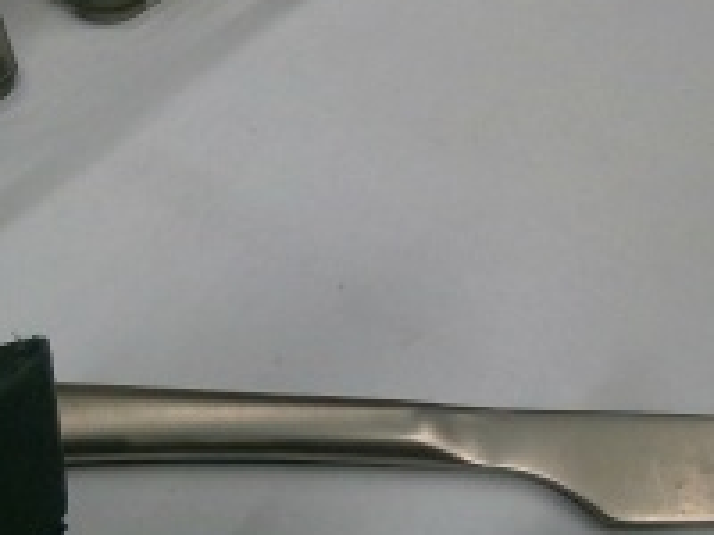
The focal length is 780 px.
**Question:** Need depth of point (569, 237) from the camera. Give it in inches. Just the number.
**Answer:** 6.8

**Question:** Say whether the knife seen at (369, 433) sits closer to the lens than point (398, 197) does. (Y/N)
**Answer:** Y.

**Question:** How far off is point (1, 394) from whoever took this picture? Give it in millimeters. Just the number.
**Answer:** 71

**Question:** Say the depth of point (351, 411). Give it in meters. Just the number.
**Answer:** 0.136

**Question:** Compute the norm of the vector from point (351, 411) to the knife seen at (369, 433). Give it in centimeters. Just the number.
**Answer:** 0.5

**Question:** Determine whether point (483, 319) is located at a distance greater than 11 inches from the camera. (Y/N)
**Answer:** N.

